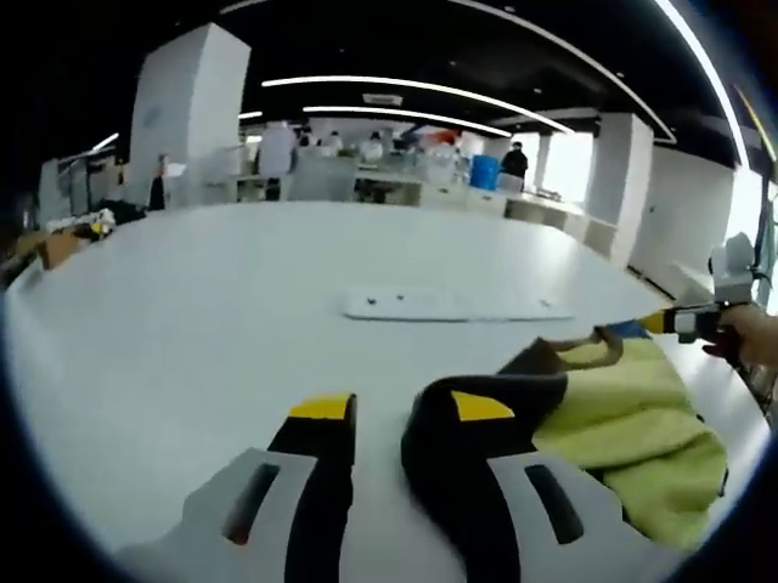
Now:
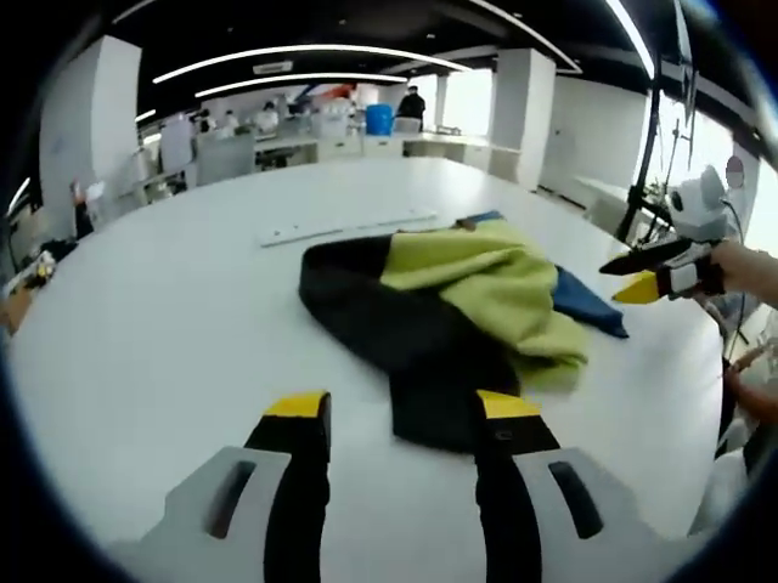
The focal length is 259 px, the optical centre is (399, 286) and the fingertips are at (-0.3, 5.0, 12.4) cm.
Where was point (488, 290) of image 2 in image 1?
[664, 490]
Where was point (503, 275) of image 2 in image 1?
[680, 463]
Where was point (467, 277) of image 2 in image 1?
[644, 462]
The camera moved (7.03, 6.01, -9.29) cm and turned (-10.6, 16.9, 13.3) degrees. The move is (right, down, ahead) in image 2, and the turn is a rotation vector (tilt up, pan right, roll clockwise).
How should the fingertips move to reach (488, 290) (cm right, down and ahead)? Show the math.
Match in image 1: (664, 490)
Lens distortion: too large to triangulate
Estimated depth ≈ 19.4 cm
Right of the camera ≈ 6.9 cm
Down from the camera ≈ 0.4 cm
Offset = (right, down, depth) - fingertips = (6.9, 0.4, 19.4) - (-0.3, 5.0, 12.4) = (7.2, -4.6, 7.0) cm
If I closed now, would that point be between the fingertips? no
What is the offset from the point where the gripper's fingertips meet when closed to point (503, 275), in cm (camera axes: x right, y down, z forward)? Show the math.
Match in image 1: (680, 463)
Lens distortion: too large to triangulate
Estimated depth ≈ 21.0 cm
Right of the camera ≈ 9.0 cm
Down from the camera ≈ -1.0 cm
Offset = (right, down, depth) - fingertips = (9.0, -1.0, 21.0) - (-0.3, 5.0, 12.4) = (9.3, -6.0, 8.6) cm
If I closed now, would that point be between the fingertips? no
